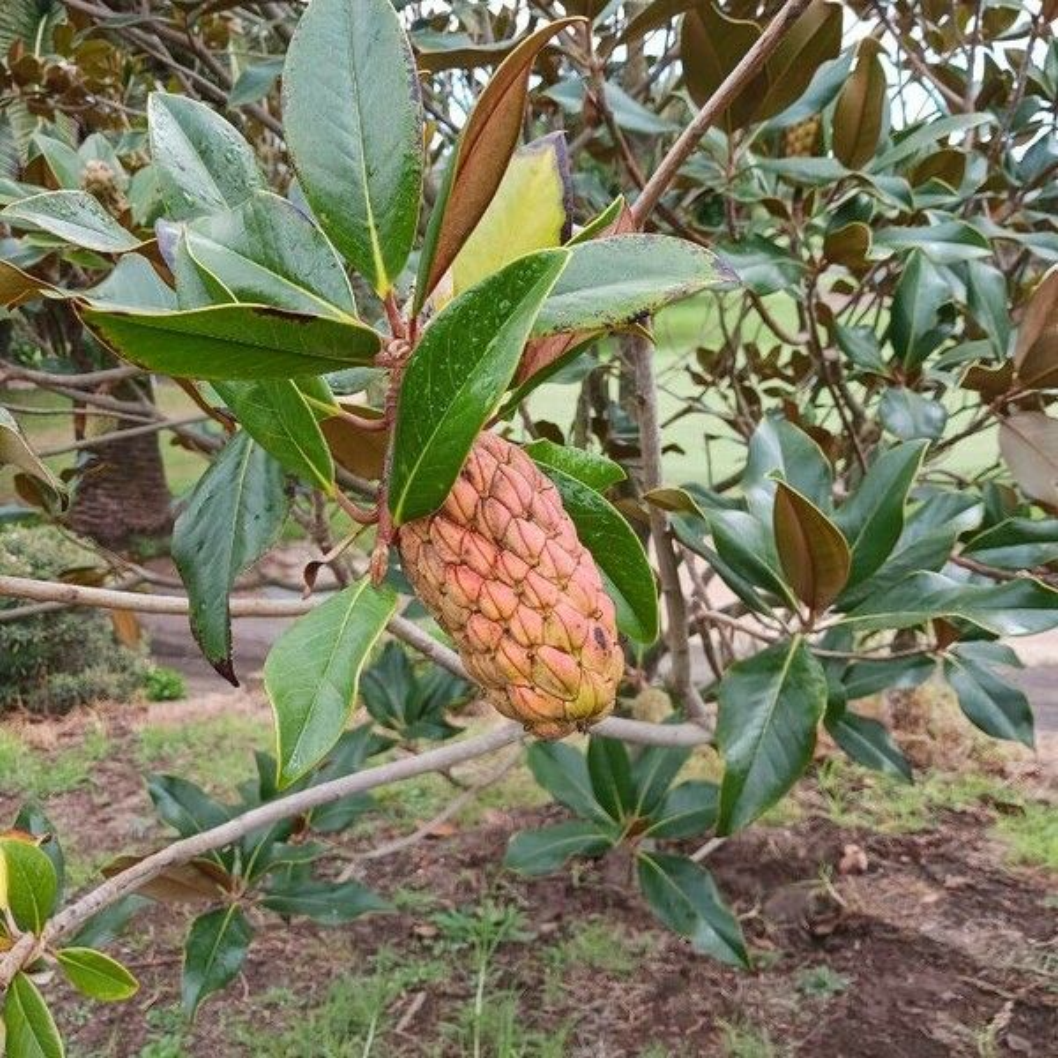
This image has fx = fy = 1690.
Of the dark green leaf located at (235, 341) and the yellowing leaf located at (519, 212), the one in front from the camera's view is the dark green leaf.
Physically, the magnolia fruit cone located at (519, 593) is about 10.9 centimeters in length.
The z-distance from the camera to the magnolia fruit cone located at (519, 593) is 64.8 centimeters.
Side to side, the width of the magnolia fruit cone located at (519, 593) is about 6.3 centimeters.
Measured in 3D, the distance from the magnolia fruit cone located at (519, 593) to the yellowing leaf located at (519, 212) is 15.9 centimeters.
